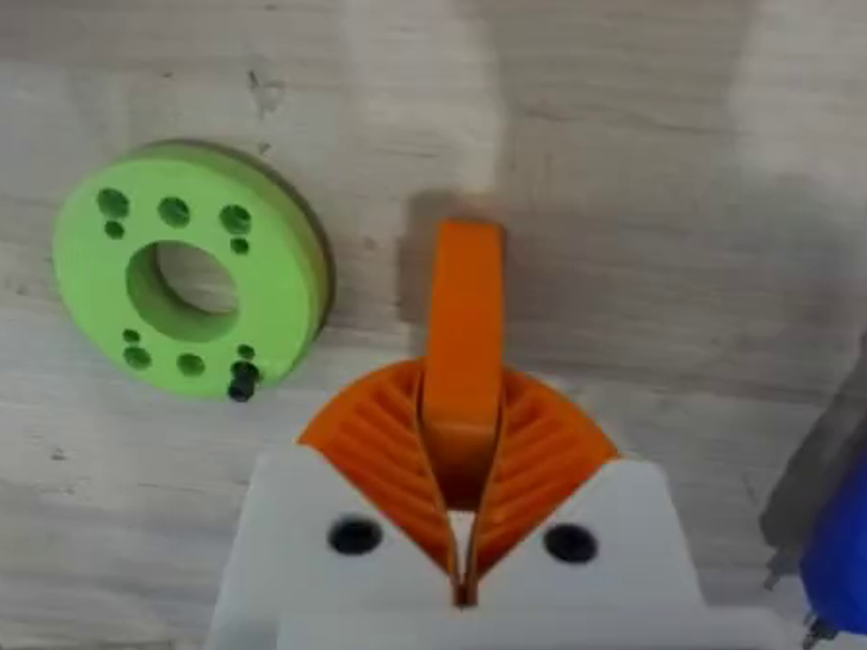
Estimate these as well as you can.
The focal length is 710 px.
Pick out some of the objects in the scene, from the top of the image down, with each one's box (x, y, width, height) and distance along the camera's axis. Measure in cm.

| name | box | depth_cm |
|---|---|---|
| green round disc | [54, 145, 275, 252] | 22.1 |
| black screw | [228, 360, 31, 42] | 23.8 |
| black screw | [327, 517, 56, 38] | 11.2 |

